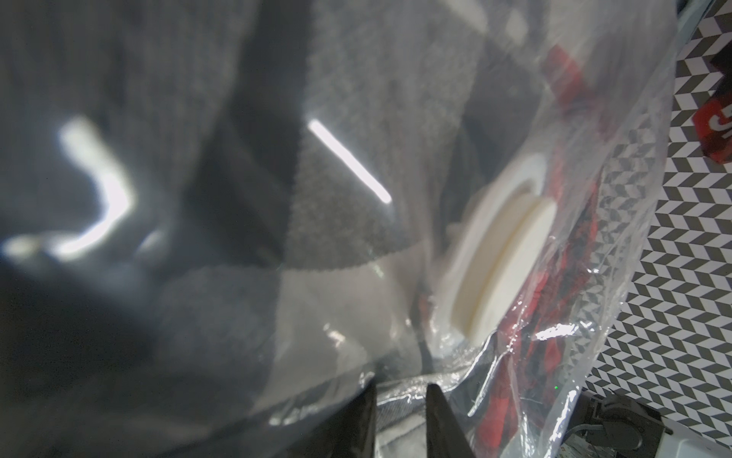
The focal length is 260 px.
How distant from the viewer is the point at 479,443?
0.161 meters

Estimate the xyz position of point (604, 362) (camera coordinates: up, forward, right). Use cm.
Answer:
(-23.7, 50.3, 45.9)

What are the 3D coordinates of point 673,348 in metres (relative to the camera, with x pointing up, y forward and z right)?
(-0.194, 0.461, 0.548)

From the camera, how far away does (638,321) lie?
49.3 cm

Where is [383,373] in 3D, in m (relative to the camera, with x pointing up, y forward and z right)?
(-0.048, 0.094, 0.004)

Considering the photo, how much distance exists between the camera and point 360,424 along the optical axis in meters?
0.071

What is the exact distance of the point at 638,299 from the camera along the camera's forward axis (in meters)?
0.489

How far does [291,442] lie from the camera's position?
75 mm

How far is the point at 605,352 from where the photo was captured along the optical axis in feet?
1.665

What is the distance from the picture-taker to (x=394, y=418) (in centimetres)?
9.9

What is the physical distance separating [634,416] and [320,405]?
25.79 inches

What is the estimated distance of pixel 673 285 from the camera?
1.491ft

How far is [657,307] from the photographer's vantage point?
0.476 meters
